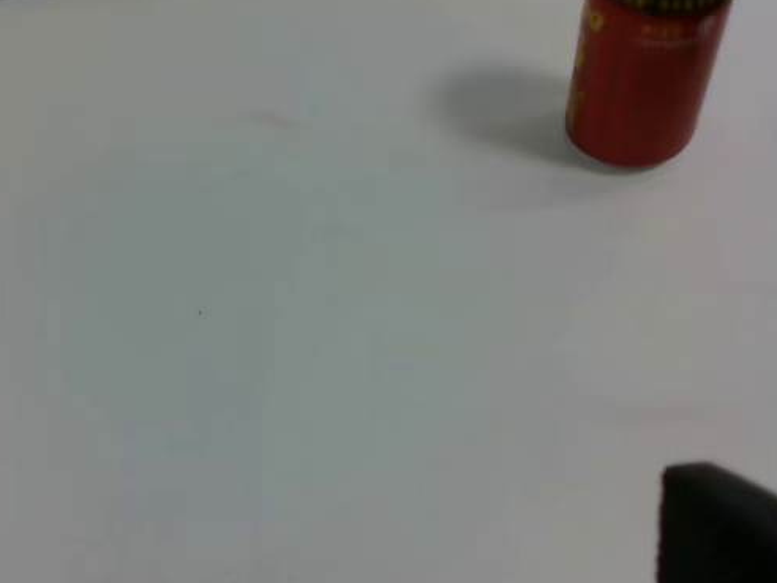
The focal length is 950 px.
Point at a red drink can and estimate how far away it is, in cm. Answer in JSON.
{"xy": [649, 41], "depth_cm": 40.5}
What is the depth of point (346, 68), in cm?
53.0
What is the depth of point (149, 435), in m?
0.401
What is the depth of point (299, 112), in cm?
51.2
